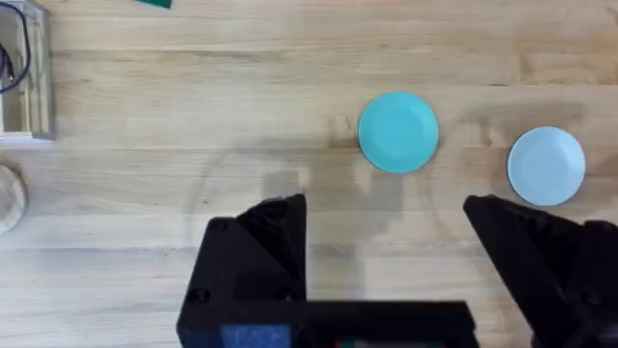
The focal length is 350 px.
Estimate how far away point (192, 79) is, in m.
0.495
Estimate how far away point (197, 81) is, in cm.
49.6
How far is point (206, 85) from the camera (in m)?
0.496
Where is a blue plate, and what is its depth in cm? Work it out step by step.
Position in the image: (398, 125)
Edges: (398, 92), (398, 172)
Size in the image = 172 - 92 = 80 px
Physical size ≈ 11.4 cm
Distance from the camera = focal length · physical size / size in the image = 350 · 11.4 / 80 = 49.9 cm
